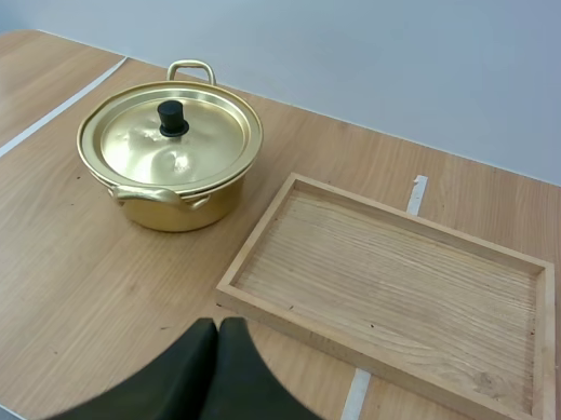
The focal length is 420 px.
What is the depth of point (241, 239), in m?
0.408
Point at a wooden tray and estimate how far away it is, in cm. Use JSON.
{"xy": [443, 311], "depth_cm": 35.6}
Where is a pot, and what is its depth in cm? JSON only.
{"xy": [172, 146], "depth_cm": 37.7}
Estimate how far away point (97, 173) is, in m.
0.350
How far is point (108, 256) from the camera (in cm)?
38.6
